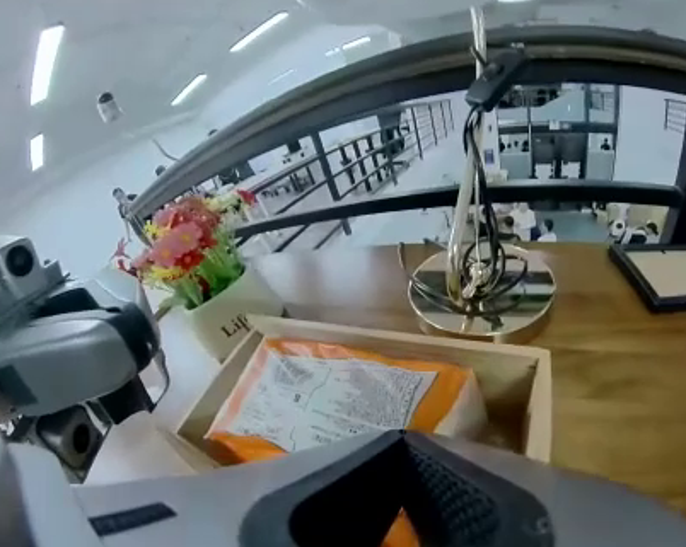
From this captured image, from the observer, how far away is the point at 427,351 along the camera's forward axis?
0.436 feet

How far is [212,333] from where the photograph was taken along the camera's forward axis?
1.002ft

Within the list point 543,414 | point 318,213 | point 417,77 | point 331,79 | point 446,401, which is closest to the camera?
point 543,414

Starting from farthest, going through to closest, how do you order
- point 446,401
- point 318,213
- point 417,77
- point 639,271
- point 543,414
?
point 318,213
point 417,77
point 639,271
point 446,401
point 543,414

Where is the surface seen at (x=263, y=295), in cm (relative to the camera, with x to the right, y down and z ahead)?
(-10.2, 2.7, 33.4)

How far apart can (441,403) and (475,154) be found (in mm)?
177

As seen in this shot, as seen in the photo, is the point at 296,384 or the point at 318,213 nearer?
the point at 296,384

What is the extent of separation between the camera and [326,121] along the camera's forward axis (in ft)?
1.337

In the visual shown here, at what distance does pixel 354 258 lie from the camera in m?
0.417

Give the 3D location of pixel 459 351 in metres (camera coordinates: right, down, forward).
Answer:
(0.061, 0.042, 0.123)

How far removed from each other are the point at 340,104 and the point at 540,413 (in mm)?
443

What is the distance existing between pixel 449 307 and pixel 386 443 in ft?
0.547

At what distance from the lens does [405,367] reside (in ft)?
0.448

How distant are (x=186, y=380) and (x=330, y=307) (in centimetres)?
22.0

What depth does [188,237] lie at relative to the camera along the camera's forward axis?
248 millimetres

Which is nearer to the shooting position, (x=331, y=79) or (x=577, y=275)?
(x=577, y=275)

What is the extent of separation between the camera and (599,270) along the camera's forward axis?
20.2 cm

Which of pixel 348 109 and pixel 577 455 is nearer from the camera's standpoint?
pixel 577 455

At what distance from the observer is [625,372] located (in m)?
0.113

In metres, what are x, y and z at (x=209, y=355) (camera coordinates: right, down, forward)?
(-0.191, 0.108, 0.343)

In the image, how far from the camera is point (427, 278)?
0.269 meters

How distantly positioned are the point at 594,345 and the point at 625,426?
7.6cm

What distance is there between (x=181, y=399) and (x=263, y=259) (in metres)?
0.327
